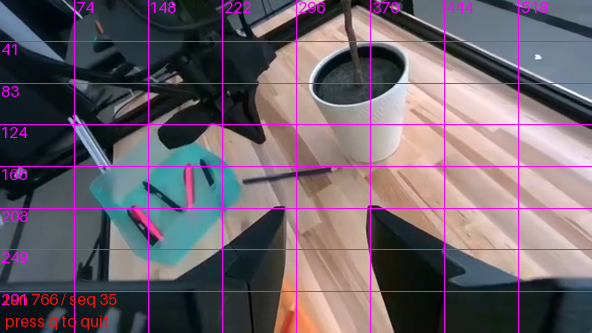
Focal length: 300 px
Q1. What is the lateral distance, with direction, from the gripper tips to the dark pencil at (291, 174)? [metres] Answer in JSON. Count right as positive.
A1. {"right_m": -0.027}

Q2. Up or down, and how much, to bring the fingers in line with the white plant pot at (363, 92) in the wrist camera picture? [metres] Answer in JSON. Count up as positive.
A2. {"up_m": 0.008}

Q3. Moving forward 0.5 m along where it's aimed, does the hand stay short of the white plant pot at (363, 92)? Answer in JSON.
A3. {"value": false}

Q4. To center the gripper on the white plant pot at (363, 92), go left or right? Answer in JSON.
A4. {"value": "right"}

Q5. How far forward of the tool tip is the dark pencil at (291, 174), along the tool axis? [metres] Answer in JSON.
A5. {"value_m": 0.377}

